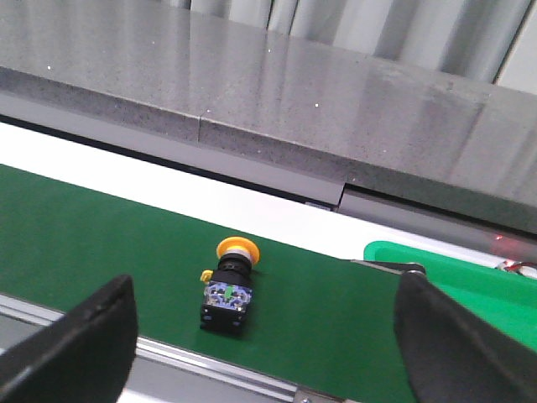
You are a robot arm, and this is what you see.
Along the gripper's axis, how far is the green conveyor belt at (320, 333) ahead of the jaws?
Looks like 18.0 centimetres.
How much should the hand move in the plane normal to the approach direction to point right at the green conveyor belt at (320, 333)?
It's 4.0 centimetres right and 15.7 centimetres down.
